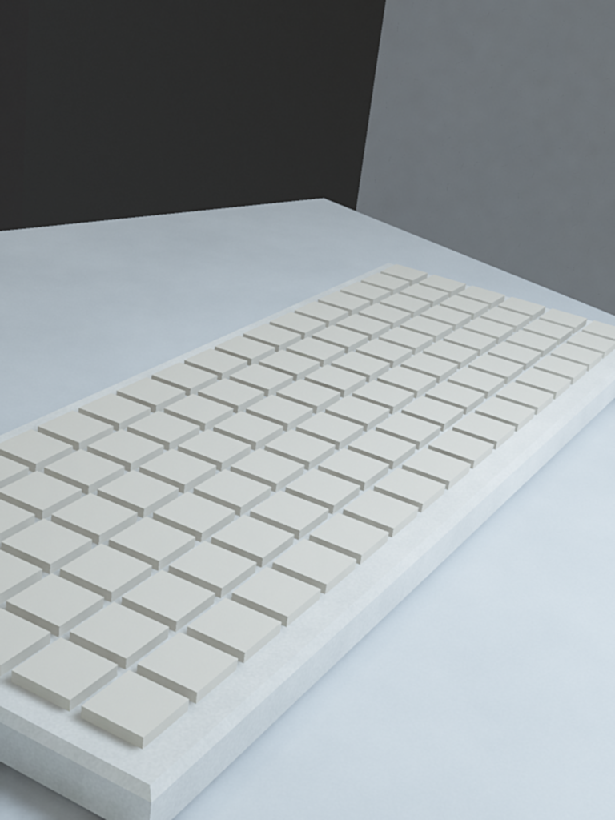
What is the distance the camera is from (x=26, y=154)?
48.35 inches

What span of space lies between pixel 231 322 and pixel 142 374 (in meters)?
0.10

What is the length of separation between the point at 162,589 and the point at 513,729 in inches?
3.55

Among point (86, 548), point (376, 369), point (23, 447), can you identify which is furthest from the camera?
point (376, 369)

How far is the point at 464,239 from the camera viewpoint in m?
2.70

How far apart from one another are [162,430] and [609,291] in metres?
2.51

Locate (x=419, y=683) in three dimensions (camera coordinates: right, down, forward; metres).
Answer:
(0.028, 0.068, 0.312)

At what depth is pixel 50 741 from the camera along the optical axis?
256mm

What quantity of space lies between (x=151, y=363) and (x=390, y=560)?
0.17 metres

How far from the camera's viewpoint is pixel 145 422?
39.0cm

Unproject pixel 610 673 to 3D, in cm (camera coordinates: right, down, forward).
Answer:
(7.8, 6.8, 32.6)

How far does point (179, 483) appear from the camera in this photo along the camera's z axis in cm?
35.6

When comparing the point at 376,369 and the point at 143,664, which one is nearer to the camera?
the point at 143,664

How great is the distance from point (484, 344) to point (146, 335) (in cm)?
13.4

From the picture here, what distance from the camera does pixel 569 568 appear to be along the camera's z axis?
37.3 cm

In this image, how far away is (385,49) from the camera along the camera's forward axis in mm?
2516

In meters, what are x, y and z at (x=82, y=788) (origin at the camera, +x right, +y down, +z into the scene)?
(-0.045, 0.076, 0.254)

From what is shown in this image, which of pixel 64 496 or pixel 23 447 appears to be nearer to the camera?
pixel 64 496

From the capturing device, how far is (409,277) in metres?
0.56

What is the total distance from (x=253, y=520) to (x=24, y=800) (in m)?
0.11

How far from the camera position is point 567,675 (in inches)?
12.70

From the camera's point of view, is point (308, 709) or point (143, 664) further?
point (308, 709)

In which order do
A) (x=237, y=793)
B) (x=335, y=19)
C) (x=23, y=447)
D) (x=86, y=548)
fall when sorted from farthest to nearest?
(x=335, y=19) → (x=23, y=447) → (x=86, y=548) → (x=237, y=793)
